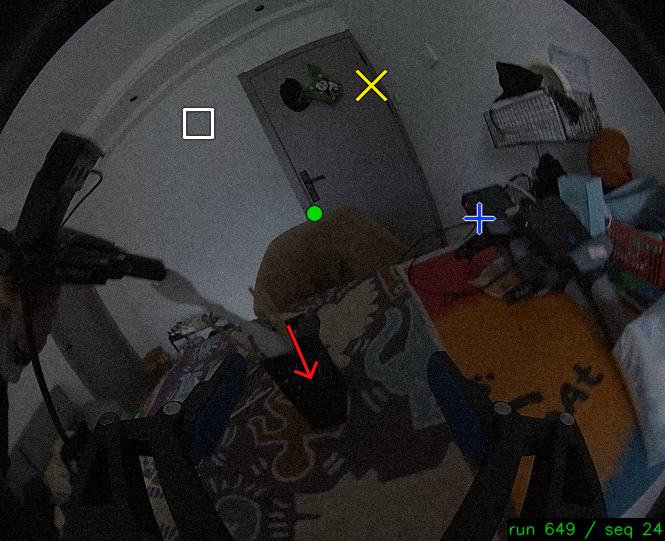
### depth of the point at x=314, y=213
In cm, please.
Around 174.9 cm.

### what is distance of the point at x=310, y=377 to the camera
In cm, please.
Close to 24.7 cm.

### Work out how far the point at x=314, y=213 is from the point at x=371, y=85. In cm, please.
Close to 103.5 cm.

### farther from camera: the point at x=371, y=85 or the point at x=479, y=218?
It's the point at x=371, y=85.

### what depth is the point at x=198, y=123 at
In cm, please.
Approximately 144.2 cm.

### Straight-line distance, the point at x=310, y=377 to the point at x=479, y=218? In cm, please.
roughly 34.9 cm

